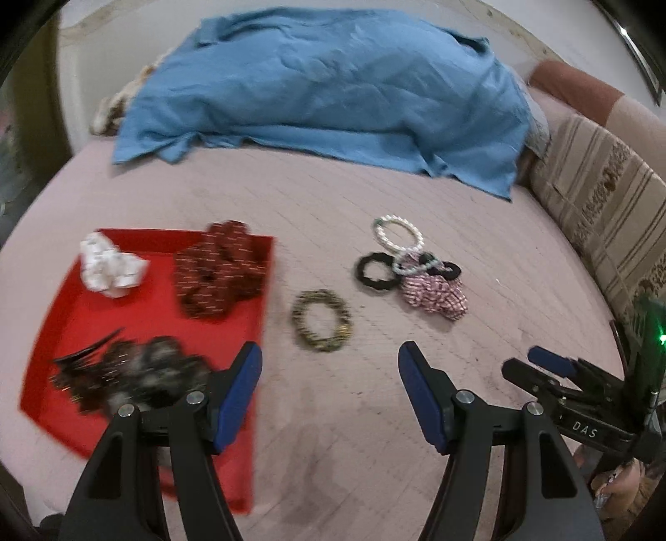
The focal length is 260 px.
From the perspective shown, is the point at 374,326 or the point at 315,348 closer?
the point at 315,348

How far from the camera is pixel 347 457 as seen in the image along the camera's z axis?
15.5 cm

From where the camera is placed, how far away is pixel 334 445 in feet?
0.53

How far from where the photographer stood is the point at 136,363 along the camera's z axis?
0.417 feet

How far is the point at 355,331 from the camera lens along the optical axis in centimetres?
23.0

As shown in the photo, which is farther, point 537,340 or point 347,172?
point 347,172

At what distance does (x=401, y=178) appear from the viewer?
432 millimetres

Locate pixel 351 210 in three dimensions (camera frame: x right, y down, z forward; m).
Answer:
(0.027, -0.094, 0.344)

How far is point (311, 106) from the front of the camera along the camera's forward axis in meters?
0.41

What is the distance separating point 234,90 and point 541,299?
652 millimetres

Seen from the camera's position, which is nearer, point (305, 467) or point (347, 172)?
point (305, 467)

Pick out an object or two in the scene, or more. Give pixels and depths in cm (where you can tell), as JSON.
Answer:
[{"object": "black hair tie", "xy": [374, 273]}, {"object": "gold-brown beaded bracelet", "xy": [321, 320]}, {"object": "red tray", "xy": [124, 320], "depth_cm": 18.3}, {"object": "striped cushion", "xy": [600, 207]}, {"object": "plaid scrunchie", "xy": [433, 293], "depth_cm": 24.3}, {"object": "rumpled blue cloth", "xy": [333, 91], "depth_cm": 39.3}]

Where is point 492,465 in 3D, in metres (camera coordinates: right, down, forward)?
(0.147, 0.170, 0.150)

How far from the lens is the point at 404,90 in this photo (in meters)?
0.39

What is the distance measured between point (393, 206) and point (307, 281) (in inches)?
7.74

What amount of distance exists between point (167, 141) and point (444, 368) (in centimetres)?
58.9

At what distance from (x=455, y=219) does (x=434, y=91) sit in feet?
0.94

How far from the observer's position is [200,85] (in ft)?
1.18
